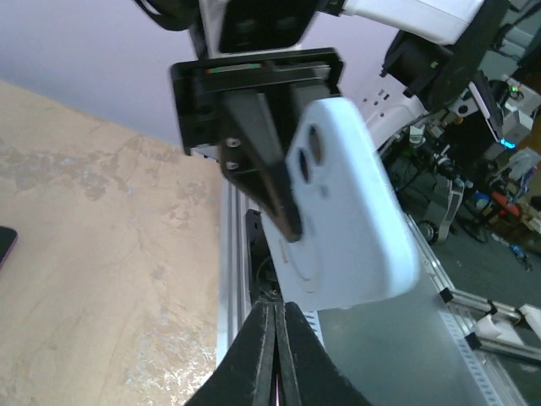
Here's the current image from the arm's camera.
To bring the tool in line with the dark phone at (8, 234), nudge it left.
The remaining forward travel before the fingers are even with the dark phone at (8, 234) is 0.249 meters.
